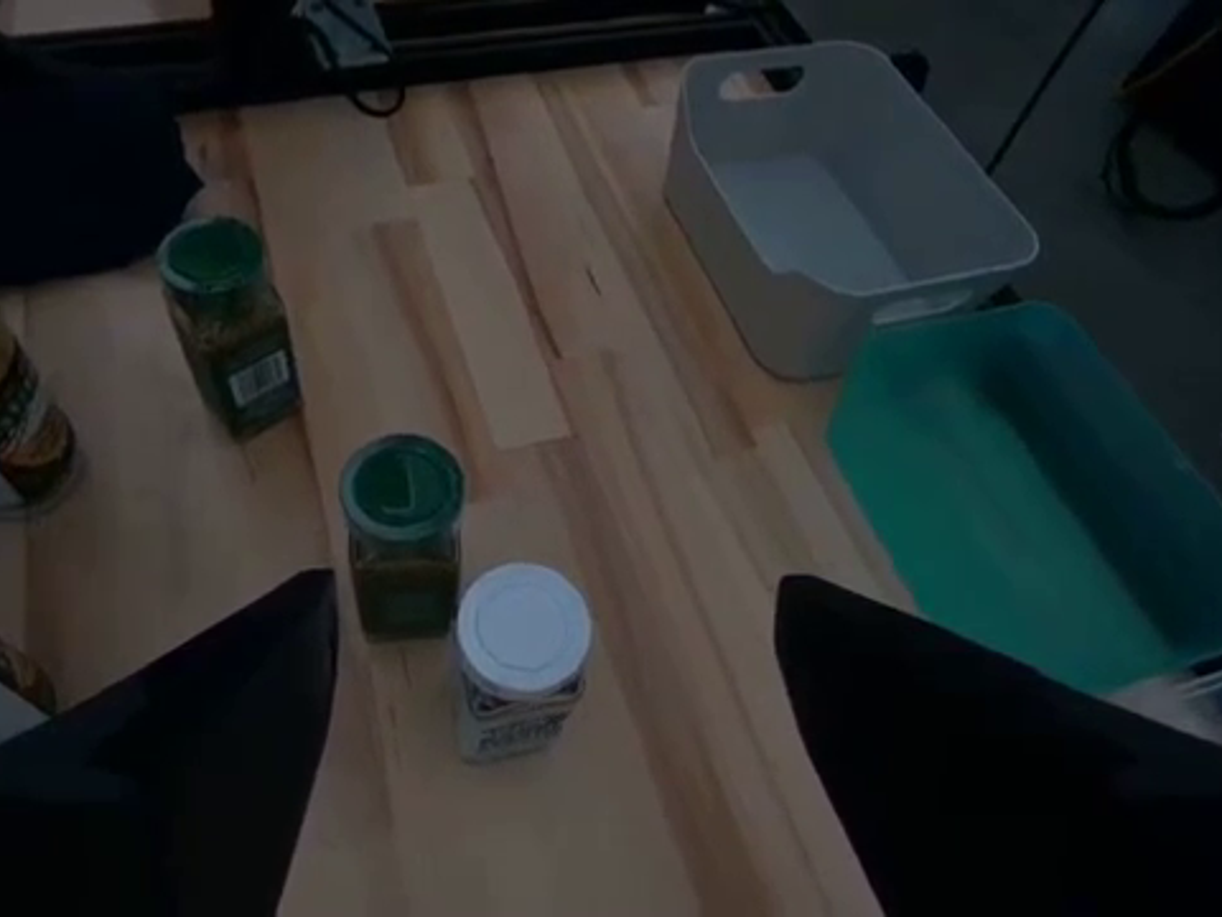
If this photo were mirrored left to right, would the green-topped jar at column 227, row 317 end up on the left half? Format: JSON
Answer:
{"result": "no"}
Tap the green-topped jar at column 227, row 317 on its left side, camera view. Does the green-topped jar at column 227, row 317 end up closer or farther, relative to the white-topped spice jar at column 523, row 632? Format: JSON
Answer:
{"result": "closer"}
